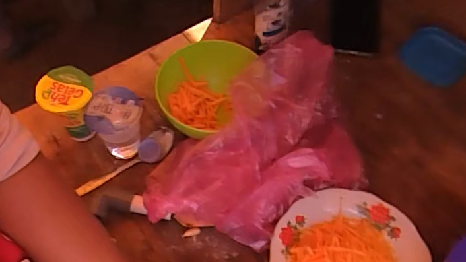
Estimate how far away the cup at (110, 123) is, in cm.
57.7
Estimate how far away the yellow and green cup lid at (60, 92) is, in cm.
54.7
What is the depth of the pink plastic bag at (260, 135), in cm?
51.6
